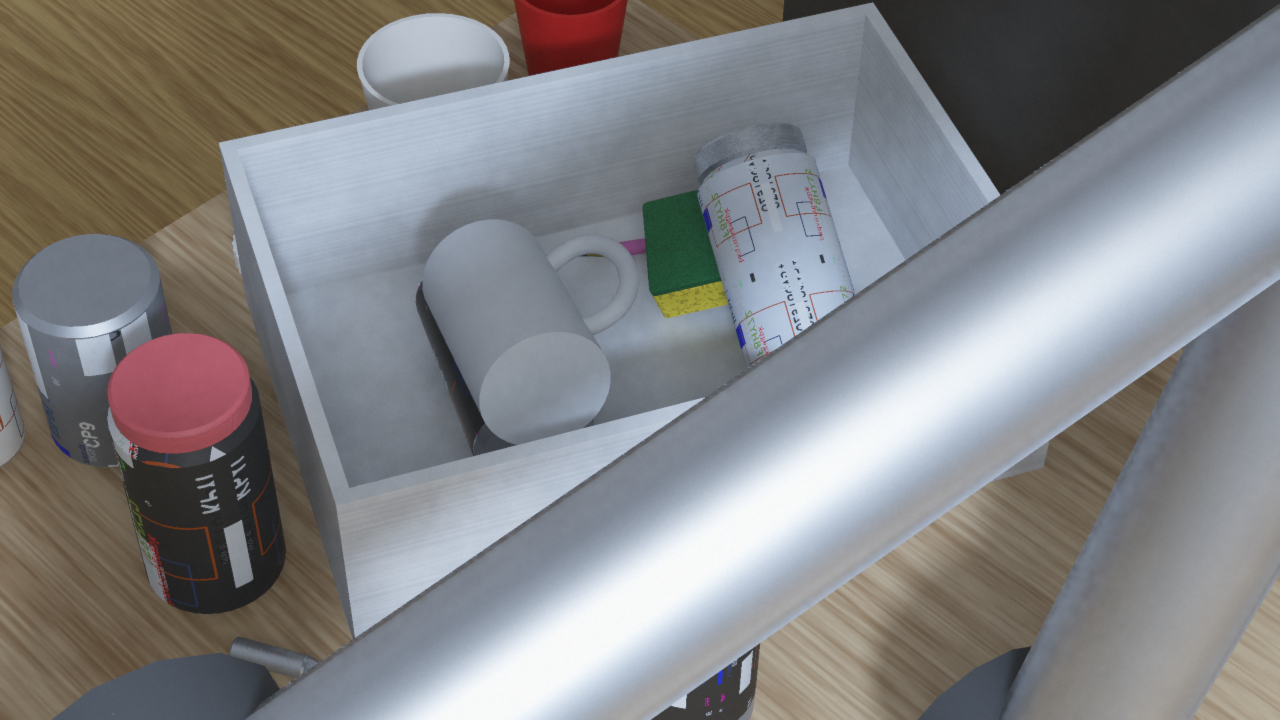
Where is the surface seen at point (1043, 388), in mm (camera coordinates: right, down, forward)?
(111, 8, 601)

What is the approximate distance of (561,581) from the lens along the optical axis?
23.13 inches

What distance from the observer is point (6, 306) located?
229.9cm

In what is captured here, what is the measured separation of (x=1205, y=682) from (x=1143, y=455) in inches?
3.94

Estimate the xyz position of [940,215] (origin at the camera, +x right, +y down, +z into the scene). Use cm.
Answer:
(16.7, -8.0, 120.8)

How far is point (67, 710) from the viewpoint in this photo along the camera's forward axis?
0.597 metres

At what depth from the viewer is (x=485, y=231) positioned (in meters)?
1.099

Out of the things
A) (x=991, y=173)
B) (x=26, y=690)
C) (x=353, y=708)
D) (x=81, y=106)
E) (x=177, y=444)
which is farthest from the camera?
(x=81, y=106)

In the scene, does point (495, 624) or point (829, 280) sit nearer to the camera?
point (495, 624)

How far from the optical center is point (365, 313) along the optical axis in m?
1.241

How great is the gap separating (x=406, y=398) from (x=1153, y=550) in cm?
53.1

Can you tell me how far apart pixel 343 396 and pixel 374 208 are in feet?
0.358

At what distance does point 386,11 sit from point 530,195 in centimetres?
143.8

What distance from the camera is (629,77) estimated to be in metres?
1.217

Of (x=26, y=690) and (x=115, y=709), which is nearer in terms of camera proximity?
(x=115, y=709)

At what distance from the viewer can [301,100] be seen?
2.525 meters

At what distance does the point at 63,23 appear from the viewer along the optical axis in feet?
8.572
